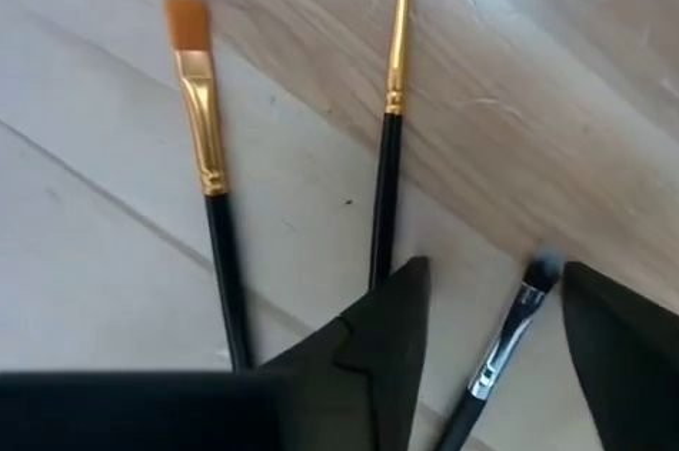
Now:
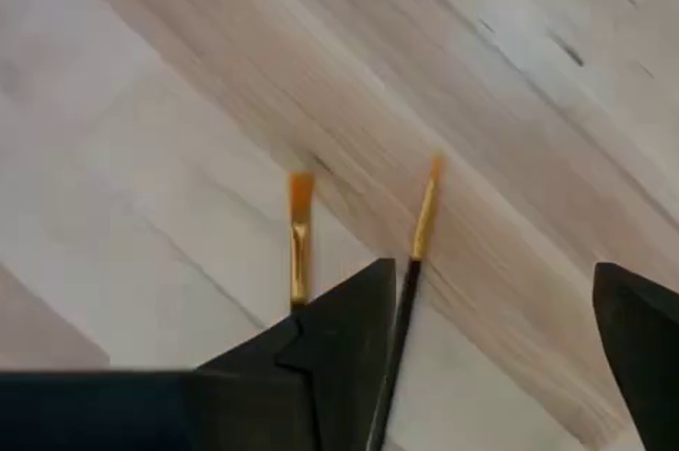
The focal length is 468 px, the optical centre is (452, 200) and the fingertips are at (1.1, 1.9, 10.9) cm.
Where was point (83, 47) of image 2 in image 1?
out of view
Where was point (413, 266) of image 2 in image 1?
[390, 132]
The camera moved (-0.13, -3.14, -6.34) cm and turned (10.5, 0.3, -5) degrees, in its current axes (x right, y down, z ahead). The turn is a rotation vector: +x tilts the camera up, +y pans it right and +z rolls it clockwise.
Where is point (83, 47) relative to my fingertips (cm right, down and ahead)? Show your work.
In image 1: out of view, so can't triangulate
Depth ≈ 15.7 cm
Right of the camera = (x - centre x) × depth / focal length = (83 - 452) × 15.7 / 468 = -12.4 cm
Down from the camera = (y - centre y) × depth / focal length = (47 - 200) × 15.7 / 468 = -5.1 cm
From the fingertips = (right, down, depth) - fingertips = (-12.4, -5.1, 15.7) - (1.1, 1.9, 10.9) = (-13.5, -7.0, 4.8) cm
Would the fingertips close on that exact spot? no
